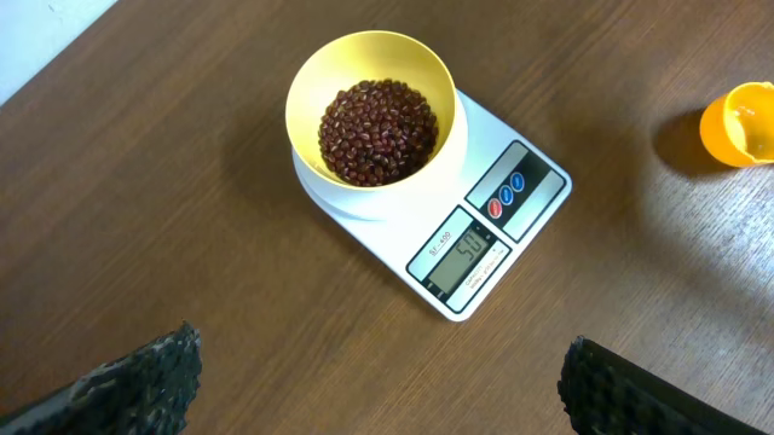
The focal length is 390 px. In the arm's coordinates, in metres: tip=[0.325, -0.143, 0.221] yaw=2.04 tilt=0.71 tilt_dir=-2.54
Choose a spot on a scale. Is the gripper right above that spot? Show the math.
Scale: at (450, 247)
Where the gripper would land: (417, 330)
Gap right in the image ≈ 0.027 m
Gap up in the image ≈ 0.065 m
Image right, in the arm's axes = (cos(yaw), sin(yaw)) = (cos(2.04), sin(2.04)) = (-0.452, 0.892)
Image up, in the arm's axes = (-sin(yaw), cos(yaw)) = (-0.892, -0.452)
Move = gap right × image right + gap up × image up = 0.027 × (-0.452, 0.892) + 0.065 × (-0.892, -0.452) = (-0.070, -0.005) m
Target = tip + move = (0.325, -0.143) + (-0.070, -0.005) = (0.255, -0.148) m
Distance to move = √((-0.070)² + (-0.005)²) = 0.070 m
Lined up (within 0.02 m)? 0.070 ≥ 0.02, so no
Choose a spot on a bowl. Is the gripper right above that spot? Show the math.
Bowl: at (375, 54)
Where the gripper would land: (417, 330)
Gap right in the image ≈ -0.027 m
Gap up in the image ≈ 0.203 m
Image right, in the arm's axes = (cos(yaw), sin(yaw)) = (cos(2.04), sin(2.04)) = (-0.452, 0.892)
Image up, in the arm's axes = (-sin(yaw), cos(yaw)) = (-0.892, -0.452)
Move = gap right × image right + gap up × image up = -0.027 × (-0.452, 0.892) + 0.203 × (-0.892, -0.452) = (-0.169, -0.116) m
Target = tip + move = (0.325, -0.143) + (-0.169, -0.116) = (0.156, -0.259) m
Distance to move = √((-0.169)² + (-0.116)²) = 0.205 m
Lined up (within 0.02 m)? 0.205 ≥ 0.02, so no
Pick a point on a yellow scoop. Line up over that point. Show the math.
Yellow scoop: at (738, 119)
Where the gripper would land: (417, 330)
Gap right in the image ≈ 0.266 m
Gap up in the image ≈ 0.169 m
Image right, in the arm's axes = (cos(yaw), sin(yaw)) = (cos(2.04), sin(2.04)) = (-0.452, 0.892)
Image up, in the arm's axes = (-sin(yaw), cos(yaw)) = (-0.892, -0.452)
Move = gap right × image right + gap up × image up = 0.266 × (-0.452, 0.892) + 0.169 × (-0.892, -0.452) = (-0.271, 0.161) m
Target = tip + move = (0.325, -0.143) + (-0.271, 0.161) = (0.054, 0.018) m
Distance to move = √((-0.271)² + 0.161²) = 0.315 m
Lined up before moving (within 0.02 m)? 0.315 ≥ 0.02, so no
